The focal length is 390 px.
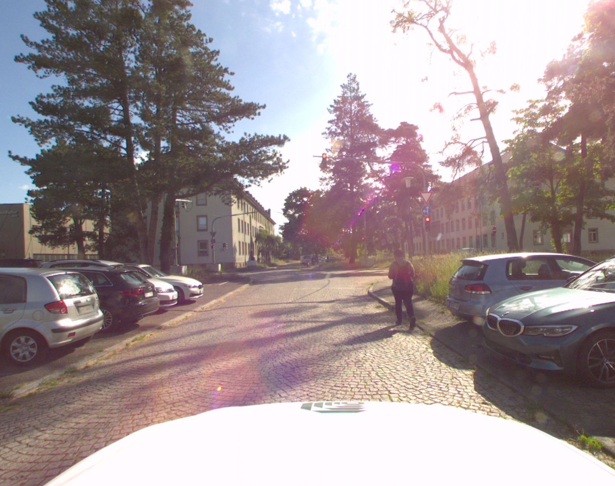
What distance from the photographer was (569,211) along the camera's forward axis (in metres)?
29.5

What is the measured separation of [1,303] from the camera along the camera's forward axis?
6.30 meters

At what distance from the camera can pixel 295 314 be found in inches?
417

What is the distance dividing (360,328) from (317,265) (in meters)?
43.1

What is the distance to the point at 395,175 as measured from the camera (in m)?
46.2

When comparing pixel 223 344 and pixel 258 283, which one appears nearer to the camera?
pixel 223 344

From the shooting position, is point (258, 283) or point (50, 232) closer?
point (258, 283)

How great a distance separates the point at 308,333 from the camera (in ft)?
25.8

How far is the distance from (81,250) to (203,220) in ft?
51.4

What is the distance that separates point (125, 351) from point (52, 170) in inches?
688

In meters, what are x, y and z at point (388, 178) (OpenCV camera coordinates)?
(9.20, -7.12, 43.55)

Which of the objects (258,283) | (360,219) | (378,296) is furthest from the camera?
(360,219)

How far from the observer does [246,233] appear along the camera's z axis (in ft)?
221

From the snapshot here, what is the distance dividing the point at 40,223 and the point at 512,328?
58722 mm

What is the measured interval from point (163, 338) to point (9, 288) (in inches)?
113

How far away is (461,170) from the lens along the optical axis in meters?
27.6

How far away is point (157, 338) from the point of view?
8.34 m

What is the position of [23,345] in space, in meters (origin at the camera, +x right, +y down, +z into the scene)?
(-4.35, 1.56, 6.22)

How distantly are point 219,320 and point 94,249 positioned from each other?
135 ft

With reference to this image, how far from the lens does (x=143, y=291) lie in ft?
30.6

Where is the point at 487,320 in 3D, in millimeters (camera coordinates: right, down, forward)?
(2563, 1089, 5379)

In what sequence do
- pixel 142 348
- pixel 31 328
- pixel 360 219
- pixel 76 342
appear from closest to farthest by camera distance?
1. pixel 31 328
2. pixel 76 342
3. pixel 142 348
4. pixel 360 219

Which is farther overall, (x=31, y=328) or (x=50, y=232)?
(x=50, y=232)
